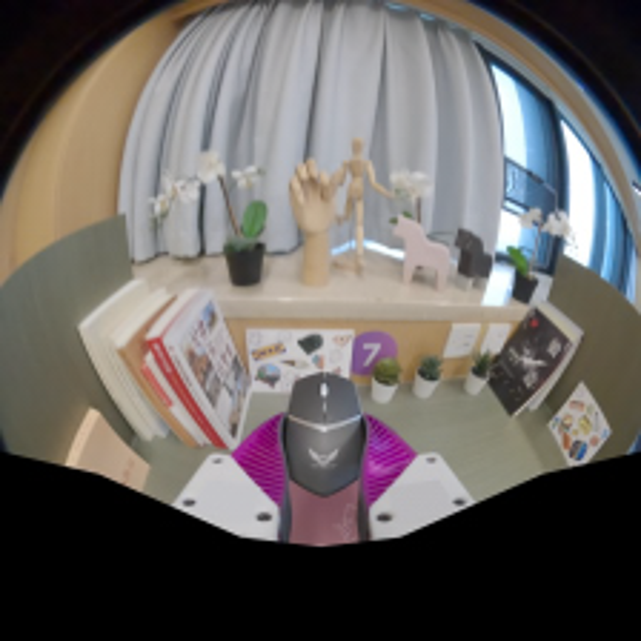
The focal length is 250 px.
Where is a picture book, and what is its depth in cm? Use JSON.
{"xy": [276, 359], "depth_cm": 50.4}
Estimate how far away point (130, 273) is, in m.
0.38
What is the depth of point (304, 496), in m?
0.33
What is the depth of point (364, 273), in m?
0.61
